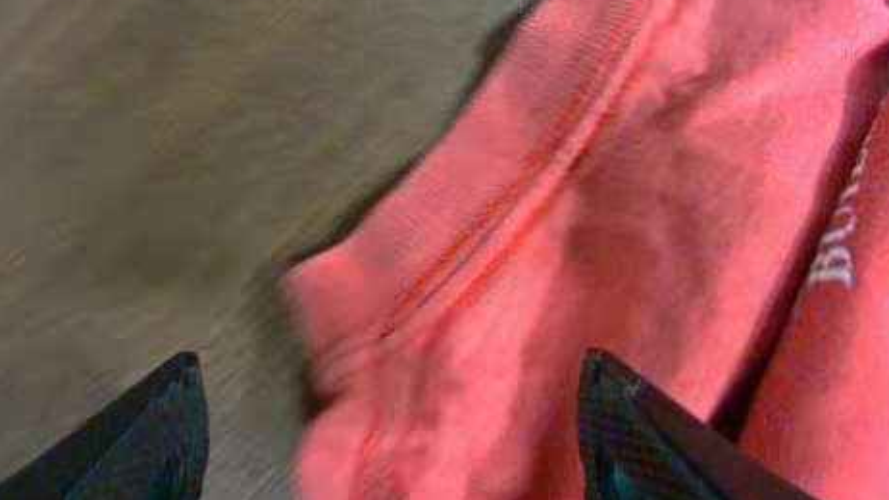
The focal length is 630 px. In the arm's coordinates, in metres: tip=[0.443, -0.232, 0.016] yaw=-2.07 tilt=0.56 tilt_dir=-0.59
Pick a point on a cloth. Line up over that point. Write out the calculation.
Cloth: at (607, 218)
Where the gripper would land: (383, 352)
Offset right in the image ~ 0.045 m
Offset up in the image ~ 0.026 m
Image right, in the arm's axes = (cos(yaw), sin(yaw)) = (cos(-2.07), sin(-2.07)) = (-0.479, -0.878)
Image up, in the arm's axes = (-sin(yaw), cos(yaw)) = (0.878, -0.479)
Move = offset right * image right + offset up * image up = 0.045 * (-0.479, -0.878) + 0.026 * (0.878, -0.479) = (0.001, -0.052) m
Goal = tip + move = (0.443, -0.232) + (0.001, -0.052) = (0.444, -0.284) m
Length of the move = sqrt(0.001**2 + (-0.052)**2) = 0.052 m
Lined up to begin with (within 0.02 m)? 0.052 >= 0.02, so no
